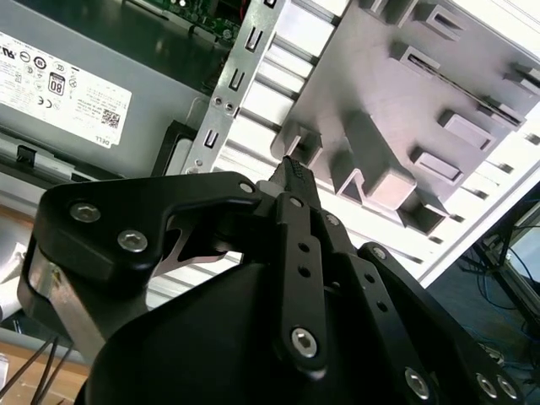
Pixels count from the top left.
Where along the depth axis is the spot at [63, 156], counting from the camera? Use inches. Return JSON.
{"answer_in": 8.5}
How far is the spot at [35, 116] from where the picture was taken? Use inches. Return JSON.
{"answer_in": 8.1}
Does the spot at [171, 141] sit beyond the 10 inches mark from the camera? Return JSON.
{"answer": false}
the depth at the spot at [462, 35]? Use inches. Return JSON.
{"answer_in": 12.0}
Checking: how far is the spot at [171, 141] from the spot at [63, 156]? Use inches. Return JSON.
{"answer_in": 3.1}
